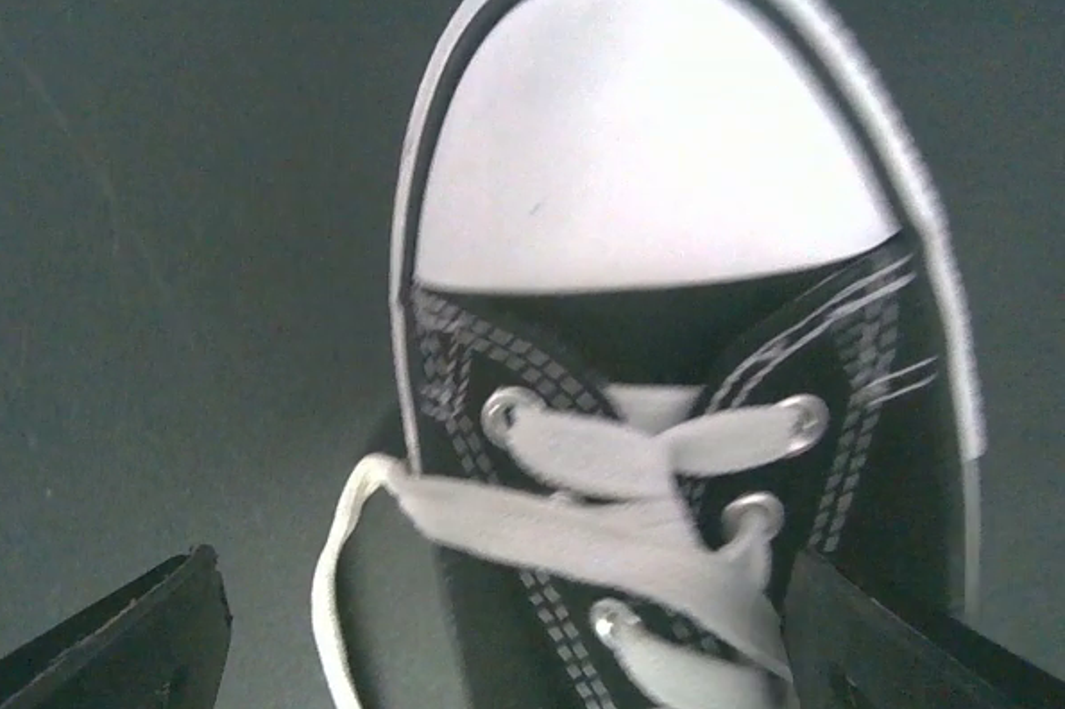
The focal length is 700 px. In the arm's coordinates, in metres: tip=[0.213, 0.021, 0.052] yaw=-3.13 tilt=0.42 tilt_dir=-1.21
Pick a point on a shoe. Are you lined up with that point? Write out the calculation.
Shoe: at (681, 324)
Spot straight below the gripper: (518, 552)
Gap right in the picture ≈ 0.024 m
Gap up in the picture ≈ 0.036 m
Picture right, in the arm's axes = (cos(yaw), sin(yaw)) = (cos(-3.13), sin(-3.13)) = (-1.000, -0.012)
Picture up, in the arm's axes = (-sin(yaw), cos(yaw)) = (0.012, -1.000)
Move = gap right × picture right + gap up × picture up = 0.024 × (-1.000, -0.012) + 0.036 × (0.012, -1.000) = (-0.024, -0.036) m
New position = tip + move = (0.213, 0.021) + (-0.024, -0.036) = (0.189, -0.015) m
Distance to move = √((-0.024)² + (-0.036)²) = 0.043 m
Lined up (within 0.02 m)? 0.043 ≥ 0.02, so no
